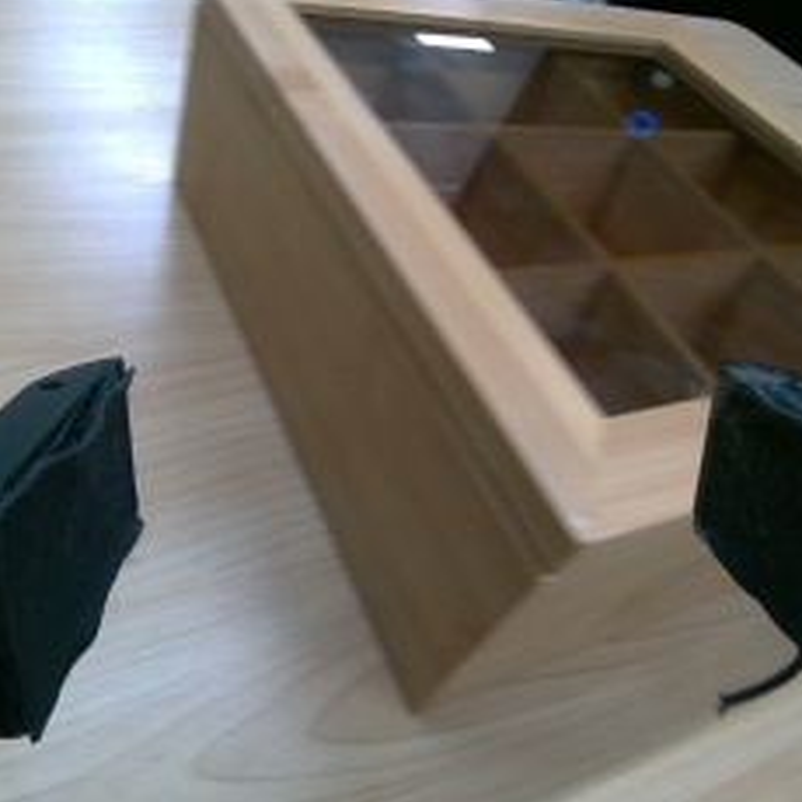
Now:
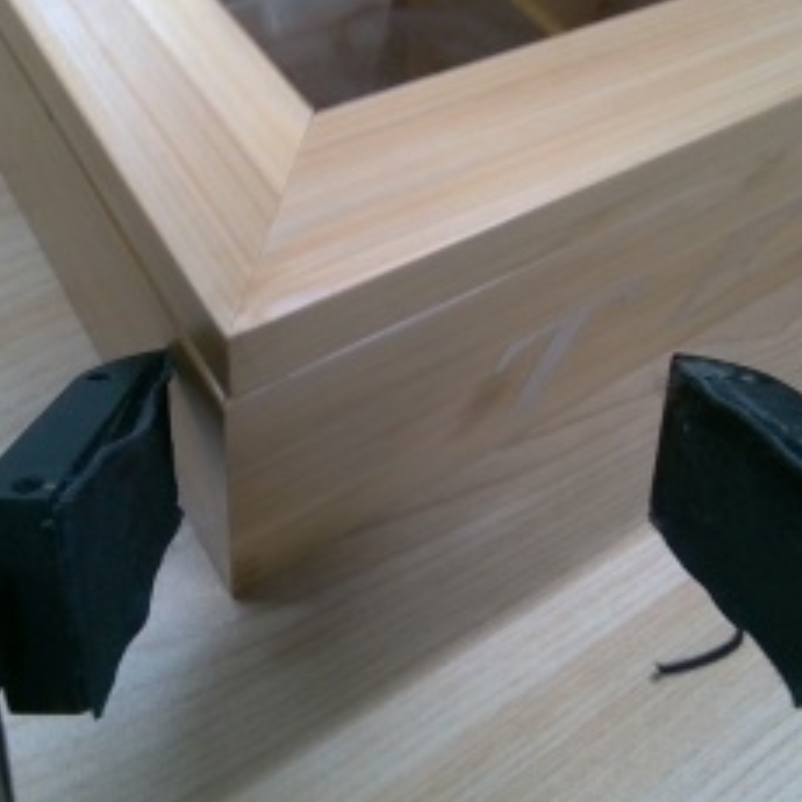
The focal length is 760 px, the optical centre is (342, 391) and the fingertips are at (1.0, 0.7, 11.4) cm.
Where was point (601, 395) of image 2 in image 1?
[680, 617]
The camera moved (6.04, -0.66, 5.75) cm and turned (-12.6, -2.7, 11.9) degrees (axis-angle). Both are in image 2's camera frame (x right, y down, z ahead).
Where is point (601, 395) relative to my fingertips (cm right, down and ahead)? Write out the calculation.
In image 1: (680, 617)
Lens distortion: small
With the camera's turn undone = (680, 617) rotated by (12.6, 2.7, -11.9) degrees = (735, 371)
Shift in x = 735 − 601 = 134 px
Pixels from centre = 735 − 342 = 393 px
Depth = (focal length × move right − pixels from centre × move ahead) / shift = (760 × 6.04 − 393 × 5.75) / 134 = (4590.4 − 2259.75) / 134 = 2330.65 / 134 = 17.4 cm
Right of the camera = (x − centre x) × depth / focal length = (601 − 342) × 17.4 / 760 = 5.9 cm
Down from the camera = (y − centre y) × depth / focal length = (395 − 391) × 17.4 / 760 = 0.1 cm
Offset = (right, down, depth) − fingertips = (5.9, 0.1, 17.4) − (1.0, 0.7, 11.4) = (4.9, -0.6, 6.0) cm
Between the fingers? no
